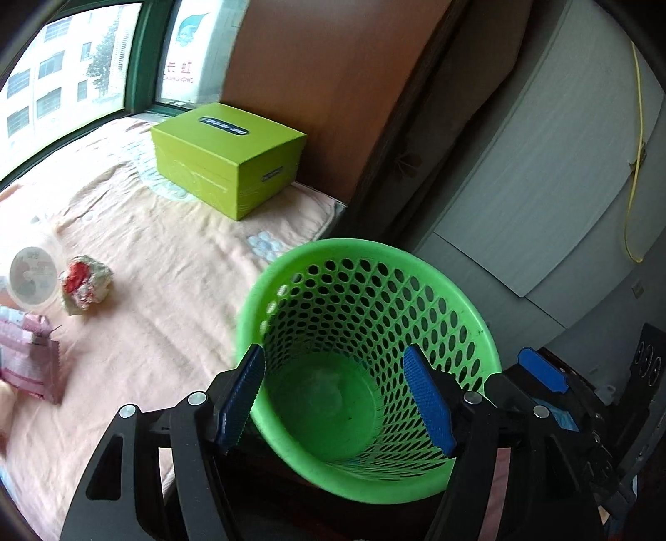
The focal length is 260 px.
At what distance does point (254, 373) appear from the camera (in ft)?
0.323

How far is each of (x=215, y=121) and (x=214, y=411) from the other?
0.384 metres

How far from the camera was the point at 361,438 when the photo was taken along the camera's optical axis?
0.366m

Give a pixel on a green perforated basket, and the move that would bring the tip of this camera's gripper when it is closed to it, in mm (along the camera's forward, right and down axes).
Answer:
[470,321], offset (148, 169, 11)

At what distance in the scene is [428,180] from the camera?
0.664 metres

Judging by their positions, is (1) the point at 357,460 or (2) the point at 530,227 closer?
(1) the point at 357,460

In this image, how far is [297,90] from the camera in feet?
1.012

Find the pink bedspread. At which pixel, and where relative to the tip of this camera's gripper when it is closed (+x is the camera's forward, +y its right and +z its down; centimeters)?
[167,266], offset (10.6, -17.9, -5.3)

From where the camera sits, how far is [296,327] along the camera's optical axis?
0.340m

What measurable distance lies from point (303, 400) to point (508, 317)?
0.723 metres

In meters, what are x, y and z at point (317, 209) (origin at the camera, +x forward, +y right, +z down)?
(0.369, -0.022, -0.109)

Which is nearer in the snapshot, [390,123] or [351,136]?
[390,123]

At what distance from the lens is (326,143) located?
0.358 m

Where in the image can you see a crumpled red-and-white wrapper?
(85, 283)

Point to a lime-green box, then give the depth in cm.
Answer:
(227, 156), 24.9 cm

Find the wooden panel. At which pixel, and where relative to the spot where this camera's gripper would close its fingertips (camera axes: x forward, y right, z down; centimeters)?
(316, 83), offset (16.4, -2.3, -33.0)

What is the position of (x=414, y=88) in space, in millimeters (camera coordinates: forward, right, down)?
(272, 117, -277)

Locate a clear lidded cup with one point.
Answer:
(33,277)

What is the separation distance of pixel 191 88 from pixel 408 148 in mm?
831

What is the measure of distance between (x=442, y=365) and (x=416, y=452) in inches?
4.80

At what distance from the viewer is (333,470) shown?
0.136 m

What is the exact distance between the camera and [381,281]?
33.6cm
